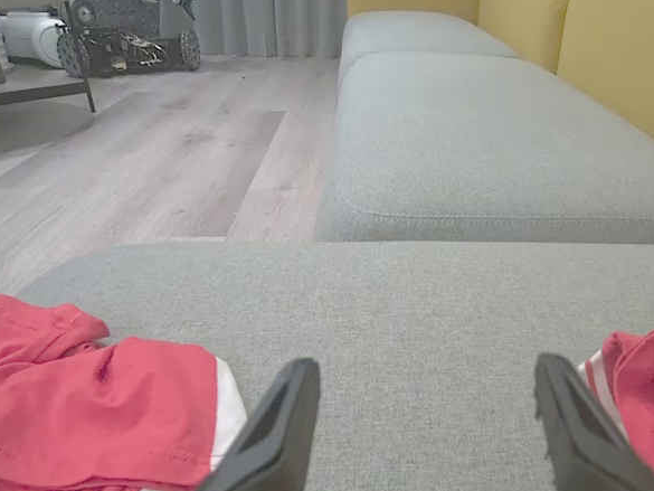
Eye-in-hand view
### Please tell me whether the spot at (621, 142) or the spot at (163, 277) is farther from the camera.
The spot at (621, 142)

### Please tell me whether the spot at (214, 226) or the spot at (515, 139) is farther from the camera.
The spot at (214, 226)

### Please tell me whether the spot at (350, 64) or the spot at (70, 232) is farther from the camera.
The spot at (350, 64)

